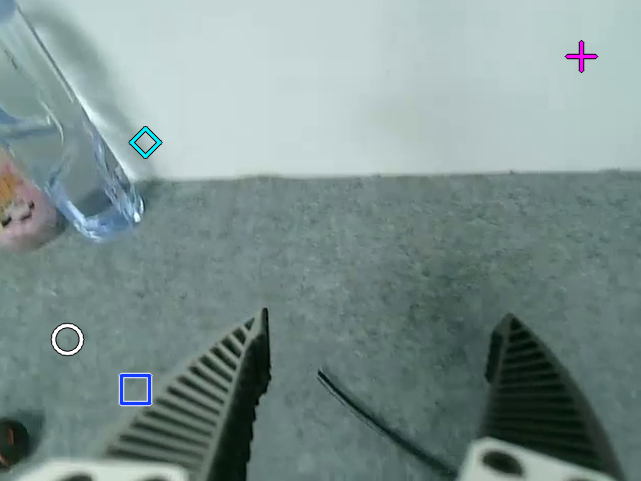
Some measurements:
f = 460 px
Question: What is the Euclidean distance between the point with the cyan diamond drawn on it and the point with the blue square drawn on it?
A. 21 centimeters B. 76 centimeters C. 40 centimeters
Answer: A

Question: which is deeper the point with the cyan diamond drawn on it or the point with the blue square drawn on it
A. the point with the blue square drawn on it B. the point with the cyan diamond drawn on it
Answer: B

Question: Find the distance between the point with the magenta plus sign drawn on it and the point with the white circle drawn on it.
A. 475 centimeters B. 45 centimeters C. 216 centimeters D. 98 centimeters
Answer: B

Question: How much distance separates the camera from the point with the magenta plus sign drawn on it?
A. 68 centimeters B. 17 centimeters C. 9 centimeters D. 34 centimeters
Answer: D

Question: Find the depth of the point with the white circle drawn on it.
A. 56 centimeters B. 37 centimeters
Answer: B

